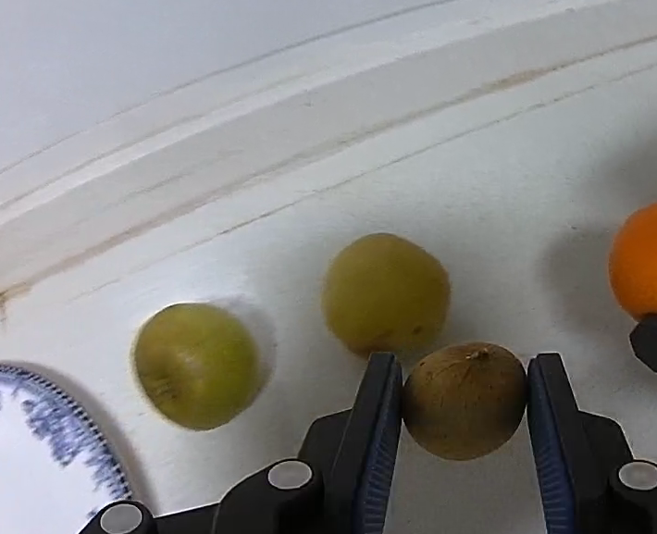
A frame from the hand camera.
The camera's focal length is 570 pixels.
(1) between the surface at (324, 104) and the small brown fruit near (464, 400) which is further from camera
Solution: the surface at (324, 104)
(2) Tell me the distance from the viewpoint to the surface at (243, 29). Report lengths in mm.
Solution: around 261 mm
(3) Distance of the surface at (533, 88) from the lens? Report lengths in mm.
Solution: around 322 mm
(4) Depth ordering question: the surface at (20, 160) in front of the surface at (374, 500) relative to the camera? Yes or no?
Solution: no
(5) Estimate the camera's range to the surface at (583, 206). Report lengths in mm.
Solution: around 258 mm
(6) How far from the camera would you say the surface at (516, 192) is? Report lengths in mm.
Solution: around 272 mm
